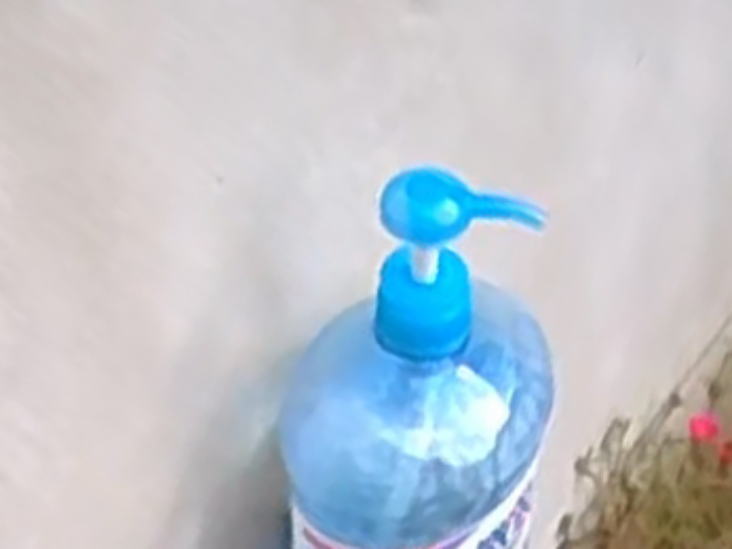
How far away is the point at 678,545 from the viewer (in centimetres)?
109.7

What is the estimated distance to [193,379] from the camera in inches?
24.08

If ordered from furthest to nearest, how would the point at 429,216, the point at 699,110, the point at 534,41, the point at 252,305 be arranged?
the point at 699,110, the point at 534,41, the point at 252,305, the point at 429,216

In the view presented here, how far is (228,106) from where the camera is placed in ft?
1.865

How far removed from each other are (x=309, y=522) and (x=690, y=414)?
1.701 ft

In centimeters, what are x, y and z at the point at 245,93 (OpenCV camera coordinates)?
(-4.2, -6.4, 57.6)

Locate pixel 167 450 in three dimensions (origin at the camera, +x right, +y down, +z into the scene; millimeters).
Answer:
(-74, 66, 617)

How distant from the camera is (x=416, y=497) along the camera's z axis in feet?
1.959

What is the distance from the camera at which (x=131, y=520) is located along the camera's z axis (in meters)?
0.615

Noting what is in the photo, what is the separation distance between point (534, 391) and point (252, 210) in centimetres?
12.6

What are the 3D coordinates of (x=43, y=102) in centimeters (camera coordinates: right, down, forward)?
(-9.6, -5.1, 48.9)

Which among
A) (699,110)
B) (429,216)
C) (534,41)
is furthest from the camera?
(699,110)

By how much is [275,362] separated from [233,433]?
0.033 m

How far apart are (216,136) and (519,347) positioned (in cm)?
16.0

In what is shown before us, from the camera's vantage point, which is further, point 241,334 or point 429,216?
point 241,334

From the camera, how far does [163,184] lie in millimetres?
552

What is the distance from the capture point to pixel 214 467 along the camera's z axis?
64.7cm

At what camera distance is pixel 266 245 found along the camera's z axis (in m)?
0.620

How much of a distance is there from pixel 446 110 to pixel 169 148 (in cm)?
17.6

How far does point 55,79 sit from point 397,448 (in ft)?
0.630

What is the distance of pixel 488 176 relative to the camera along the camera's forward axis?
74.6cm

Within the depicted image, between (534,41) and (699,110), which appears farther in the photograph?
(699,110)

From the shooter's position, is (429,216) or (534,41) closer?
(429,216)
